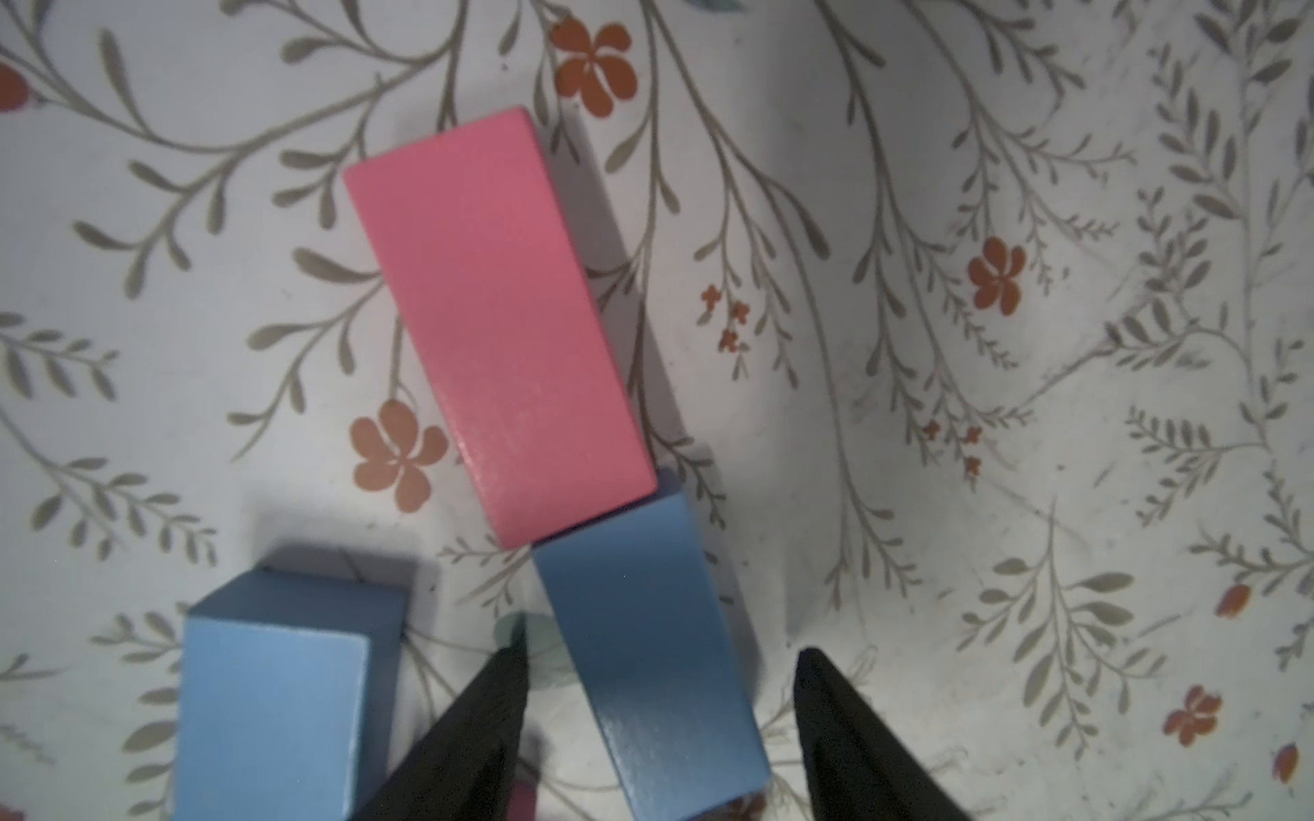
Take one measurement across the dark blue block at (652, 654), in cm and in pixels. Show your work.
True span ≈ 2.8 cm
Edge pixels: (580, 681), (729, 627)
Apparent span = √((729 − 580)² + (681 − 627)²) = 158 px
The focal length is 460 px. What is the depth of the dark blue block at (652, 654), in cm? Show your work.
Depth = focal length × true span / apparent span = 460 × 2.8 / 158 = 8.2 cm
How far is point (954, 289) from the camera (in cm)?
9.6
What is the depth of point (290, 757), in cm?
7.8
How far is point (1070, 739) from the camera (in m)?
0.118
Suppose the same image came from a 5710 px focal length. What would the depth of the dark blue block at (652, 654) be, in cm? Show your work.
Depth = focal length × true span / apparent span = 5710 × 2.8 / 158 = 101.2 cm
